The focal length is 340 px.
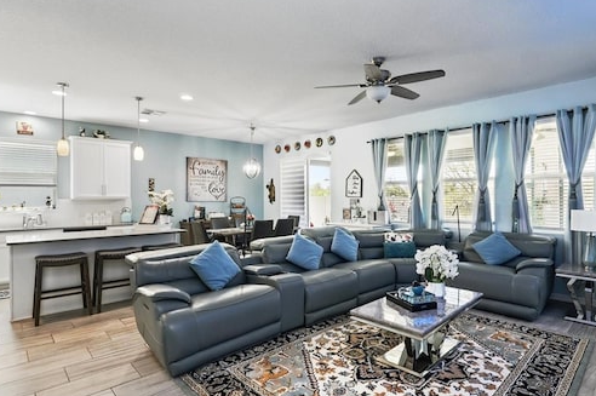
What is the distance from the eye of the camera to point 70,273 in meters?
4.32

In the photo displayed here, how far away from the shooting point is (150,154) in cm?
729

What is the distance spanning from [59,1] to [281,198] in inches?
241

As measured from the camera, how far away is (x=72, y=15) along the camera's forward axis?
279 cm

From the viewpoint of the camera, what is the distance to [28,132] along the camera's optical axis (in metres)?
6.04

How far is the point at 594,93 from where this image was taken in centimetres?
406

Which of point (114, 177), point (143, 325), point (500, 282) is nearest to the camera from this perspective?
point (143, 325)

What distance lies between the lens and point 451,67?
3750 millimetres

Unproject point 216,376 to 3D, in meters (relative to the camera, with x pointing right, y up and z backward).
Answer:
(-0.62, -1.38, -2.68)

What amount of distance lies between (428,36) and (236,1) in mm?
1679

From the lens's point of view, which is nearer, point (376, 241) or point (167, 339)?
point (167, 339)

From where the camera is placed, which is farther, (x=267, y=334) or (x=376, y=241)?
(x=376, y=241)

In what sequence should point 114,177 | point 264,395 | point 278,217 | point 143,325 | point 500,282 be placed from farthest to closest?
point 278,217 > point 114,177 > point 500,282 > point 143,325 > point 264,395

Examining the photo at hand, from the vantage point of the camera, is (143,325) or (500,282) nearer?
(143,325)

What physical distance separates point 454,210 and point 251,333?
12.5 ft

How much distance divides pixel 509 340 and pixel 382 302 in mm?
1272

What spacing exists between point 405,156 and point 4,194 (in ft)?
21.8

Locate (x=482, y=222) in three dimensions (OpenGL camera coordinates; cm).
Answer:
(270, -36, -489)

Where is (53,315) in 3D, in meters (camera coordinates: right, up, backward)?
(-2.84, -1.38, -4.16)

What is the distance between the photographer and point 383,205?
6.25m

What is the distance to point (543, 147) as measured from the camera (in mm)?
4515

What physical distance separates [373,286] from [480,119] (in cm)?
299

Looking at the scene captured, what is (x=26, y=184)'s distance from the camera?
5.99 meters
